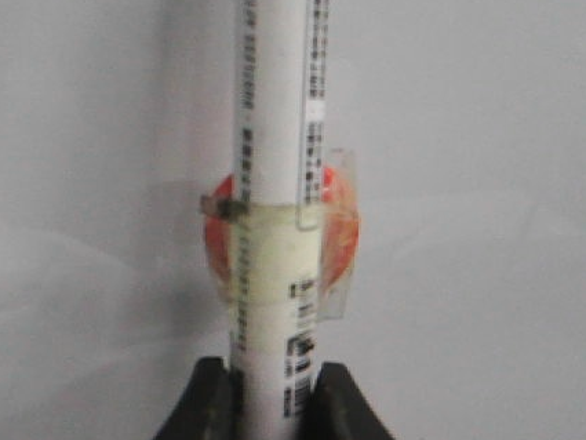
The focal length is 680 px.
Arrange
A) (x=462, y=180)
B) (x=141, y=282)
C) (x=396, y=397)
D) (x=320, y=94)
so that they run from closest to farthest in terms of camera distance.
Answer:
(x=320, y=94) → (x=141, y=282) → (x=462, y=180) → (x=396, y=397)

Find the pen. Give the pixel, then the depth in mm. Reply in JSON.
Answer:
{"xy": [276, 120], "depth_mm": 100}

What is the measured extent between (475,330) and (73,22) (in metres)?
0.133

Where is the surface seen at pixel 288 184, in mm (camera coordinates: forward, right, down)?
(102, -1, -5)

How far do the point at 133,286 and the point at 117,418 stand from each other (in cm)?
3.6

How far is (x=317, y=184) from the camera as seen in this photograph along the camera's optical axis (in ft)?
0.348

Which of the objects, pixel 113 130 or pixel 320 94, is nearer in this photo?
pixel 320 94

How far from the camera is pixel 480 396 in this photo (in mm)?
204

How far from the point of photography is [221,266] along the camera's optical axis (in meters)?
0.114

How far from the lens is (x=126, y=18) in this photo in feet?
0.423

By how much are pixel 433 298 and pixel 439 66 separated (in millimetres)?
63

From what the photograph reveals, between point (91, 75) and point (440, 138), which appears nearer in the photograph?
point (91, 75)

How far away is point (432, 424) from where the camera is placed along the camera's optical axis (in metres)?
0.203

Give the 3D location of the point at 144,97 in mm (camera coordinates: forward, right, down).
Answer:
(136, -30, -25)

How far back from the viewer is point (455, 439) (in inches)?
8.24

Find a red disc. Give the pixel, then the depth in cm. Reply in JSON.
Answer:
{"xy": [345, 225], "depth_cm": 12.1}

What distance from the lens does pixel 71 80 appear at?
13.0cm

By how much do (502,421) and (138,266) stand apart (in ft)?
0.420

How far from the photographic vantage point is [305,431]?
107 mm
